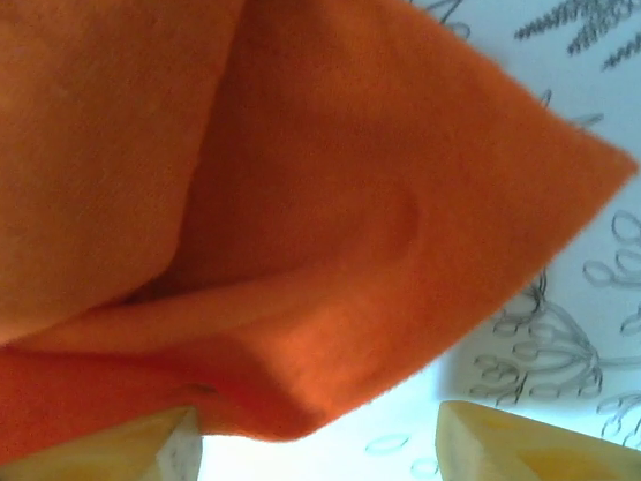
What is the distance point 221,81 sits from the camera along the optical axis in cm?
7.8

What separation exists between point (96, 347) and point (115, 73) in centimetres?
5.3

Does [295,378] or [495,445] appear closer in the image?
[495,445]

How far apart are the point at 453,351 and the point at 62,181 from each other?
0.079 meters

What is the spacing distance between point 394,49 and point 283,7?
0.063ft

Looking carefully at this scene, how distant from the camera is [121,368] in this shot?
0.300 feet

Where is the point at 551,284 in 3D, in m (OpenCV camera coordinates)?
(0.044, 0.008, 0.085)

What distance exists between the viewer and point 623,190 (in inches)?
3.01

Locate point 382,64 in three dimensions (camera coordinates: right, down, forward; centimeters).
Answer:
(1.0, -2.9, 7.3)

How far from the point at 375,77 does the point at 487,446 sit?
0.202 ft

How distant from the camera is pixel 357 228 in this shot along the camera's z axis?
83mm

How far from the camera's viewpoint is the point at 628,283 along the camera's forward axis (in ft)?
0.270

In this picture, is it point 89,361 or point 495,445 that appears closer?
point 495,445

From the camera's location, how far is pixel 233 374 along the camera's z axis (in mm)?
93

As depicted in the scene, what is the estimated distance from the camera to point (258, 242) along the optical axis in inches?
3.38

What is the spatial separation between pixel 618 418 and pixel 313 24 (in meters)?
0.098

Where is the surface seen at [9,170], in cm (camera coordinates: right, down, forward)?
(-4.5, -1.0, 6.5)

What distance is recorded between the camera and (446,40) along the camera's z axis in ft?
0.236

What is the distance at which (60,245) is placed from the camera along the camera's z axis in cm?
7.2

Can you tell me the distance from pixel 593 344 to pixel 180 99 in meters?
0.089
